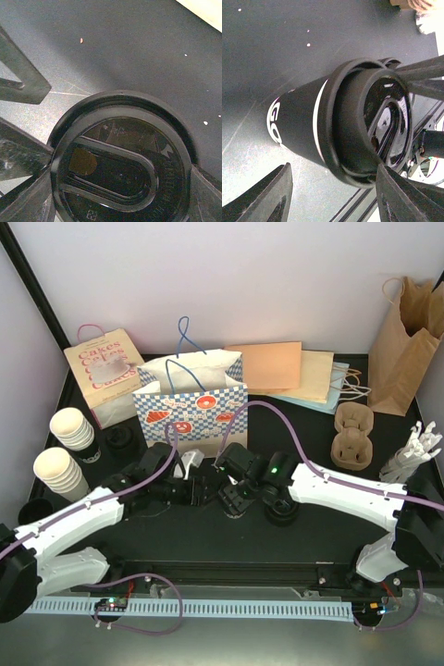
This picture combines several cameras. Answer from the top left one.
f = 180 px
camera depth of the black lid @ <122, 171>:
9.0 cm.
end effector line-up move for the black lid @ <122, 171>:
Right by 0.1 cm, up by 0.6 cm.
